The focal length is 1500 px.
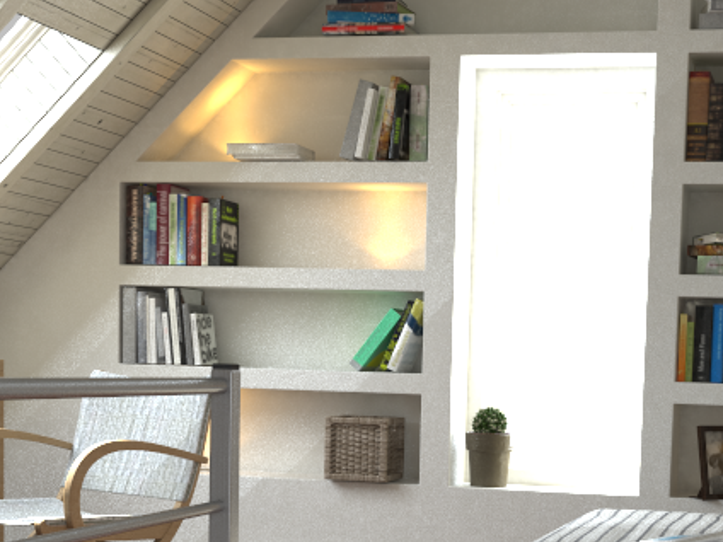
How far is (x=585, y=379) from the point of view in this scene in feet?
16.1

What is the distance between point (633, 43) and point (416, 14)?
0.77 meters

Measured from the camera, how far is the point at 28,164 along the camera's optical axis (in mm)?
4681

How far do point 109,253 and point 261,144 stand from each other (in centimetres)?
64

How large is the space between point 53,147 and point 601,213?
5.66ft

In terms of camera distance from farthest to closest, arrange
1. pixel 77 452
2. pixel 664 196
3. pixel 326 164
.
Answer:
1. pixel 326 164
2. pixel 664 196
3. pixel 77 452

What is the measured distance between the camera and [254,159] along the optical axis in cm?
493

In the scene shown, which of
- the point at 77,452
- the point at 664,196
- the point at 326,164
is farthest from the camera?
the point at 326,164

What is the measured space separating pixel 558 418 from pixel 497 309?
0.41 metres

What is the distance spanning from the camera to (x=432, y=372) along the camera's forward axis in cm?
470

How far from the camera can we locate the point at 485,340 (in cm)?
488

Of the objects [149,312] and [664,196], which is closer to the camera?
[664,196]

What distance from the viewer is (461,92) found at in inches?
187

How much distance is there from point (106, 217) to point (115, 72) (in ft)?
2.04

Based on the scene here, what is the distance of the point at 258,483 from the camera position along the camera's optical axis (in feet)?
15.9

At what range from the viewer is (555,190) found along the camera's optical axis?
4.99 m

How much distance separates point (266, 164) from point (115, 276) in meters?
0.64

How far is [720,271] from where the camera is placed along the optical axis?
4459 mm

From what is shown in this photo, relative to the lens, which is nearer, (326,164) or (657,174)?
(657,174)

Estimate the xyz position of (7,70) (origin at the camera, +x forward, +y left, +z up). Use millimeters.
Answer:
(4652, 1024, 567)

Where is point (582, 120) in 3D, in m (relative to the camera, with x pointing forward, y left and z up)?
(4.98, -0.72, 0.49)

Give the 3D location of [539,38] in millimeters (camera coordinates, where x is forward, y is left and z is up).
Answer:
(4664, -543, 693)

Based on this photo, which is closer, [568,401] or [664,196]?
[664,196]
